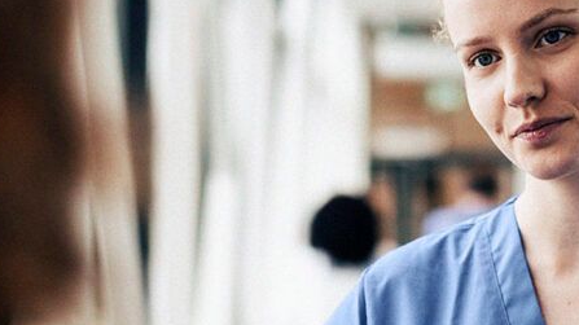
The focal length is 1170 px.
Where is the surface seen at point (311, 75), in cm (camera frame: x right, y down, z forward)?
(14, -56, 758)

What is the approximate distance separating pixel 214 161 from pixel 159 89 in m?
1.03

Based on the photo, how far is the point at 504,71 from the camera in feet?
3.97

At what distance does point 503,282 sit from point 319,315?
2766 mm

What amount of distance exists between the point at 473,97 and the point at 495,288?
21 centimetres

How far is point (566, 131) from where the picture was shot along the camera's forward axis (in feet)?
3.91

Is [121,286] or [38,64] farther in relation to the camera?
[121,286]

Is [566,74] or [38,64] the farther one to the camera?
[566,74]

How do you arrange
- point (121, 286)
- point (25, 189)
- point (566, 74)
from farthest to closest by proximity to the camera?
point (121, 286) > point (566, 74) > point (25, 189)

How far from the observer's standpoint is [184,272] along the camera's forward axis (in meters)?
3.30

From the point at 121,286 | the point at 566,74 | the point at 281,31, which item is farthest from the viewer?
the point at 281,31

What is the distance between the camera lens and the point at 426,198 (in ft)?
33.4

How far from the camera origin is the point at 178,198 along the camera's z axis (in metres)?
3.31

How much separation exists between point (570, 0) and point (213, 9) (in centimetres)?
261

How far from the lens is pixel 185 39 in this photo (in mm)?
3306

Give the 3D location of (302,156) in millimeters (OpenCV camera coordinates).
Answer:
(84, -41, 7422)

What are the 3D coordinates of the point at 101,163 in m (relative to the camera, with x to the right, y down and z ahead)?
(-0.09, 0.00, 0.57)

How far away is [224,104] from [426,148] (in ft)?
22.0

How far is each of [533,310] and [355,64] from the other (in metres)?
9.08

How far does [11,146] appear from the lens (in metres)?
0.52

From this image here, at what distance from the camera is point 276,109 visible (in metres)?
6.43

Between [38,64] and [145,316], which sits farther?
[145,316]

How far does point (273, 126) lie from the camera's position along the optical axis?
6.29 m
